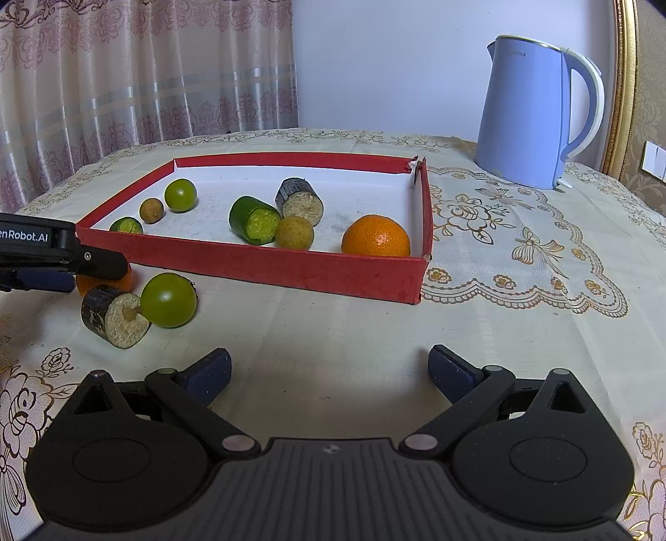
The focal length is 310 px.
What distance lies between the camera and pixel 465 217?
0.941 feet

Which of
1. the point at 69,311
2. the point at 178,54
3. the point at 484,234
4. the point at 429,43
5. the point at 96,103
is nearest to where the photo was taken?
the point at 69,311

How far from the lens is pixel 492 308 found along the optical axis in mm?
187

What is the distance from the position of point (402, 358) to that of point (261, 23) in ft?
4.50

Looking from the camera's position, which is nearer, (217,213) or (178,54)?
(217,213)

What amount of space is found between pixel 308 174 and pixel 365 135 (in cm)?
30.2

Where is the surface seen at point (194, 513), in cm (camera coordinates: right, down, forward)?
(-2.2, 3.7, 3.5)

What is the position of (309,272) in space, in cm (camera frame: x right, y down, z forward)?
(-1.3, -0.4, 18.9)

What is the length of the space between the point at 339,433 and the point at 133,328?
132 millimetres

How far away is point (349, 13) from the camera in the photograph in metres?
0.87

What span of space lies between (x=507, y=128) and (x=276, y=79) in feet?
3.72

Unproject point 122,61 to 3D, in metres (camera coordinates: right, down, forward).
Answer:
(-0.646, -0.670, 0.618)

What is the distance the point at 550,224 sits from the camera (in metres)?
0.28

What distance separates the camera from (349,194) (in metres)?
0.32

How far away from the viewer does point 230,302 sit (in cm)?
19.6

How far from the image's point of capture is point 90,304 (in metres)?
0.15

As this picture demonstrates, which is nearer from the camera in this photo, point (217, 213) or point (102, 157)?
point (217, 213)

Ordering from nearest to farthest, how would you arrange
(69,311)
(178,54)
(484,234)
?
(69,311), (484,234), (178,54)

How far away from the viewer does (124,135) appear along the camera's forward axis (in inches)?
29.67

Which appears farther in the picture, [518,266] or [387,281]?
[518,266]

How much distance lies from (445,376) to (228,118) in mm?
1243

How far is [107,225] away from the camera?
269 mm

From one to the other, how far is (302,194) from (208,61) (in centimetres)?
101.8
